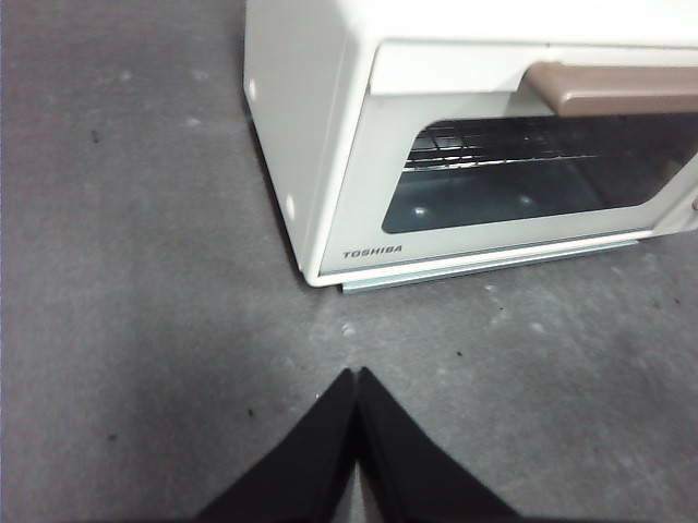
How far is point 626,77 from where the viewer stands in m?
0.223

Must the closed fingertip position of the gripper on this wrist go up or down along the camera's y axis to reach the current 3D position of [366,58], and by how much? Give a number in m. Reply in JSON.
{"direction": "up", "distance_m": 0.109}

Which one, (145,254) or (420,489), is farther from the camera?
(145,254)

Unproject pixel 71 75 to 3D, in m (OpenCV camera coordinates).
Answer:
(-0.249, -0.163, 0.434)

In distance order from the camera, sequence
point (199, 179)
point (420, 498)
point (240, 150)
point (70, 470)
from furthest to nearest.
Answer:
point (240, 150) → point (199, 179) → point (70, 470) → point (420, 498)

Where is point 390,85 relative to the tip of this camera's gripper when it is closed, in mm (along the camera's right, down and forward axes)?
(13, -103, 83)

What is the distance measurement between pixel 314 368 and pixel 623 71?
233 mm

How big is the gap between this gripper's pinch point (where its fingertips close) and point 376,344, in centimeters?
21.5

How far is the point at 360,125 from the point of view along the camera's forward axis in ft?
0.731

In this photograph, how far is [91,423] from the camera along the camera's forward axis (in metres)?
0.270

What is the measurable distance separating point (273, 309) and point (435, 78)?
19.0 centimetres

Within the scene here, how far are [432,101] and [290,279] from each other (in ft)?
0.577

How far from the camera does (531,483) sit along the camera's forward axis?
0.986 feet

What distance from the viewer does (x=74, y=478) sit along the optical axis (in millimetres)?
252

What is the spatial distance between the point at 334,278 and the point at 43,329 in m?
0.176

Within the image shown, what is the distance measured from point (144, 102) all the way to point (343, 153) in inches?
11.08

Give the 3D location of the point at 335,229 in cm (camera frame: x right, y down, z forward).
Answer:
(-1.3, -1.9, 28.3)

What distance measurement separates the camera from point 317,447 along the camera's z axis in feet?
0.276

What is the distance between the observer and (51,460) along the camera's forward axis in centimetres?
25.5

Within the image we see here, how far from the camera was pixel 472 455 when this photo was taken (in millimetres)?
303

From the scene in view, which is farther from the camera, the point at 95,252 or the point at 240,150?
the point at 240,150

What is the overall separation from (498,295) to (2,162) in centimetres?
38.3

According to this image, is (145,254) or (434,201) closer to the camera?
(145,254)

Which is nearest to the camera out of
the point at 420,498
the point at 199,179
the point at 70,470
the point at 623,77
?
the point at 420,498

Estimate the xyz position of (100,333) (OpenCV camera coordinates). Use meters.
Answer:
(-0.155, 0.043, 0.301)

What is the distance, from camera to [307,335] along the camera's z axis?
330 millimetres

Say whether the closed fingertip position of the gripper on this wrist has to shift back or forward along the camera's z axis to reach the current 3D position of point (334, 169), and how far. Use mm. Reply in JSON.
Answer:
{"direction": "forward", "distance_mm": 119}
